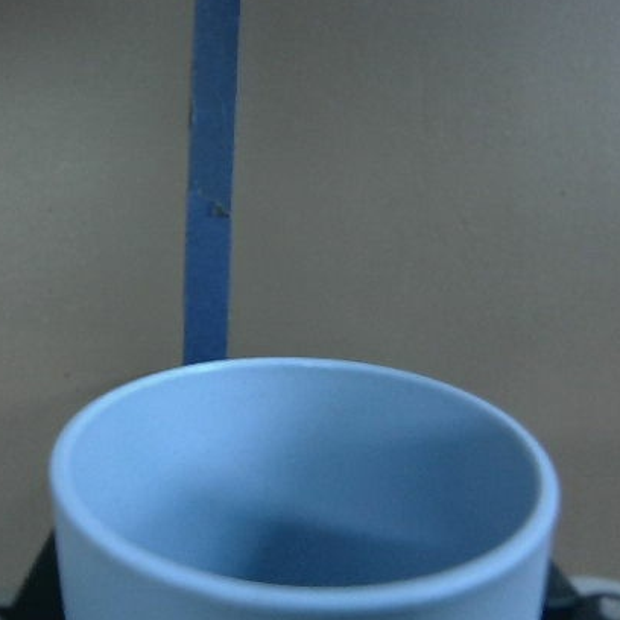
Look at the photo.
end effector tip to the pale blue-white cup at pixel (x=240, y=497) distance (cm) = 1.2
